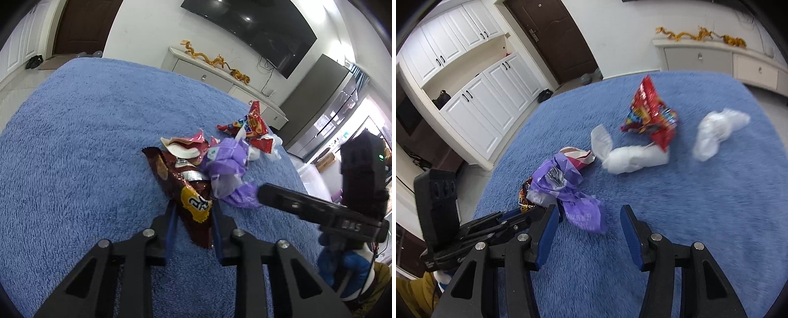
Find the distance between the purple wrapper near <567, 191> and the camera. Answer in centimeters. Leave out the unit.
Answer:
14.4
So how much further back is the point at <604, 75> than the point at <714, 123>, then in centimeters? Leave out the unit.
Answer:
123.3
Between the point at <560, 164> and the point at <617, 235>, which is nearer the lens?
Answer:
point at <617, 235>
If you measured from the camera, would the point at <498, 119> or the point at <701, 148> be closer?
Answer:
point at <701, 148>
Tell me the distance from the viewpoint to the red bag near <651, 115>. Answer in centimeters. Leave out the unit.
Answer:
13.2
Say how far the point at <714, 123> is from the point at <560, 164>. Answer in centimeters. Leave out the unit.
Answer:
17.0
Need depth of the point at <502, 158> from the camera. Answer in centimeters. Leave out the unit.
Answer:
32.7
